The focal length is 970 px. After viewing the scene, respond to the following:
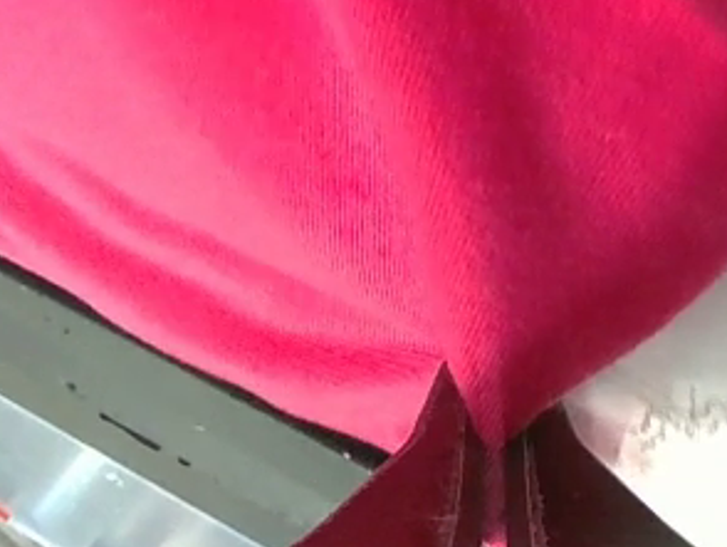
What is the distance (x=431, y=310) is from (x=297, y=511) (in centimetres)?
17.6

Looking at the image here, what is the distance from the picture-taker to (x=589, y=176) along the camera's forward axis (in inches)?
3.60

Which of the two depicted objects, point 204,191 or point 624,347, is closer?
point 624,347

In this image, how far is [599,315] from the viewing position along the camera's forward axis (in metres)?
0.106

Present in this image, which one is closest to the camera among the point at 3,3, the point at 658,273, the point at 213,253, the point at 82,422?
the point at 658,273

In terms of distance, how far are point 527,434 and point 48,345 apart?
0.215 metres

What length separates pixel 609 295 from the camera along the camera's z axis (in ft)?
0.338

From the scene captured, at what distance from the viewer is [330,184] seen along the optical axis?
0.399 feet

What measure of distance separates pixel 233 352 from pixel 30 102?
0.053 meters

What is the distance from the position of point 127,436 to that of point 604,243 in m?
0.247

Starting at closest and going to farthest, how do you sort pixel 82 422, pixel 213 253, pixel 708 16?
pixel 708 16
pixel 213 253
pixel 82 422

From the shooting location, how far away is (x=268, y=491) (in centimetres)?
28.3

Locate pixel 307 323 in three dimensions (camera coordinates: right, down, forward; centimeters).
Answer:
(-0.8, 0.8, 15.5)

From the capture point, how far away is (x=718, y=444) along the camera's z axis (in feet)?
0.450

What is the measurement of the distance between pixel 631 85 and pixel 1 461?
49.9 centimetres

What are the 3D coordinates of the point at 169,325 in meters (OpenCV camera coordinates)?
(-0.034, 0.009, 0.179)

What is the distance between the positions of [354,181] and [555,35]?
0.135ft

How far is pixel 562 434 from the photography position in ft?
0.363

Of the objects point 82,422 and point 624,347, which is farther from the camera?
point 82,422

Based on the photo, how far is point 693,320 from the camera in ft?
0.386

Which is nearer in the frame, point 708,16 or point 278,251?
point 708,16

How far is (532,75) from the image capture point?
87 mm

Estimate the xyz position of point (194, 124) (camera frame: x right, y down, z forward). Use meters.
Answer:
(-0.021, -0.019, 0.125)
